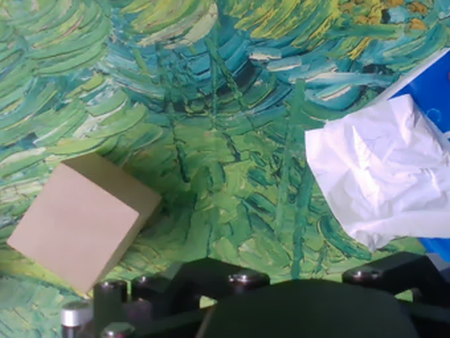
Give me the width of the block at pixel x=90, y=211, please. Report lengths in centimeters. Answer: That'd be about 6.2 cm.
